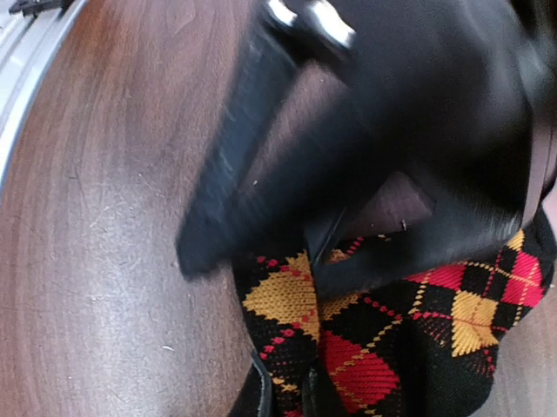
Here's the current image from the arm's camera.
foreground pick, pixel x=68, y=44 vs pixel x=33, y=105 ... Pixel x=33, y=105
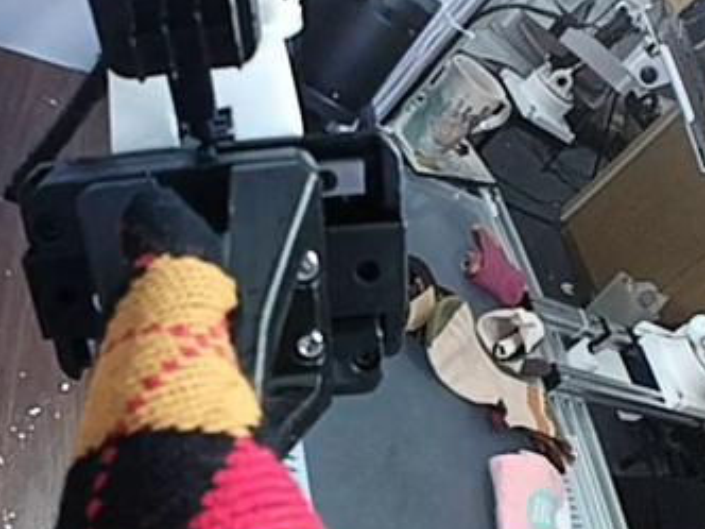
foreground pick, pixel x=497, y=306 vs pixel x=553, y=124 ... Pixel x=497, y=306
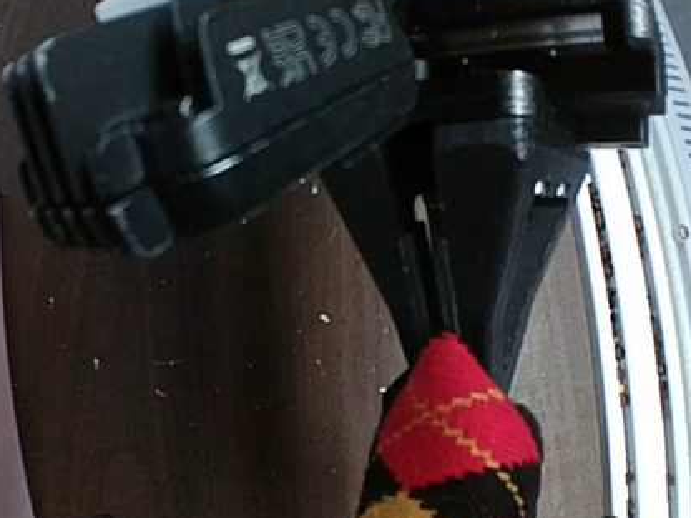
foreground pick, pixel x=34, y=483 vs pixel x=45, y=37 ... Pixel x=34, y=483
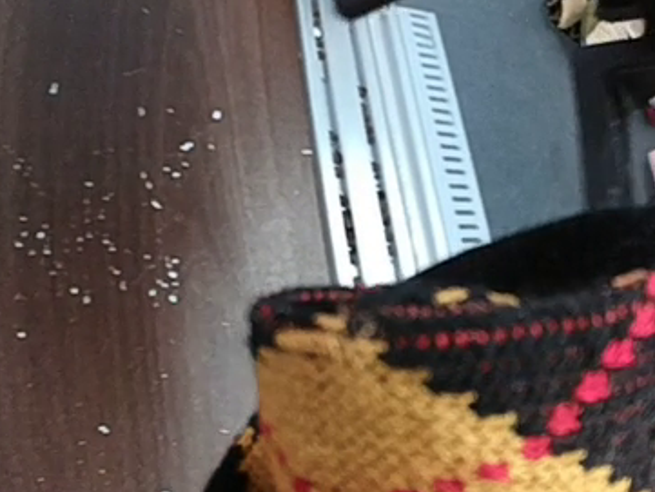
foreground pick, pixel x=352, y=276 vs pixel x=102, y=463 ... Pixel x=102, y=463
